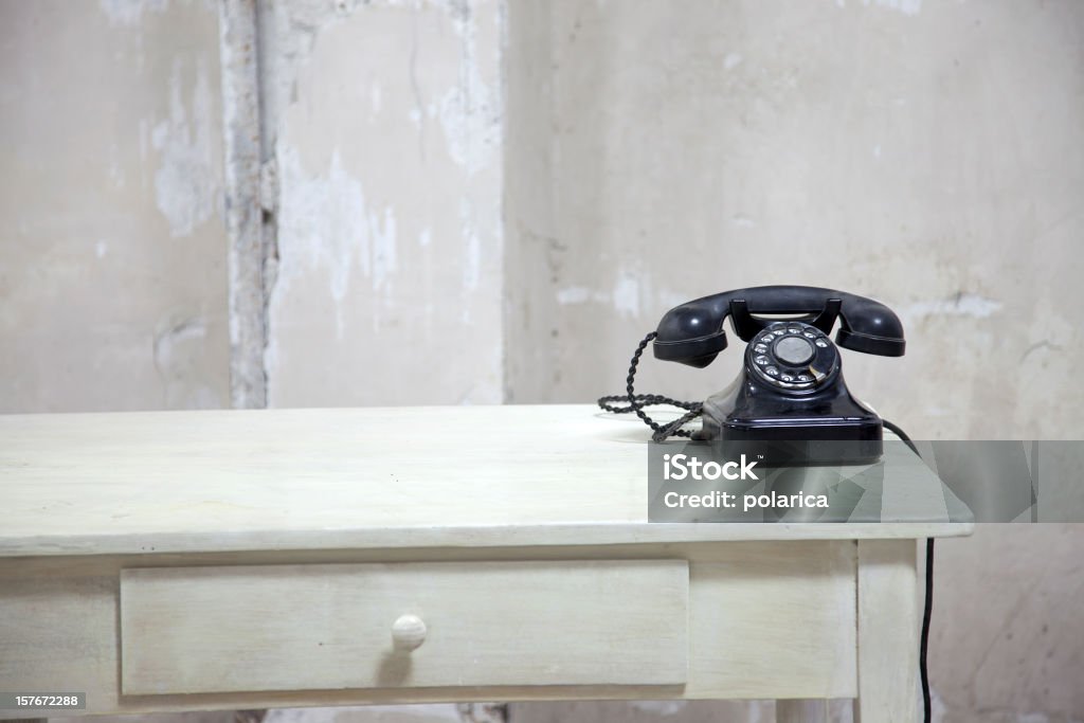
Q: Camera distance of the telephone base? Tell me briefly.
A: Approximately 45.4 inches.
Q: What is the true length of the black rotary telephone, not its size in pixels? Tell me briefly.
A: close to 10.2 inches
Q: What's the range from the camera to the black rotary telephone? Tell me briefly.
A: The depth is 47.8 inches.
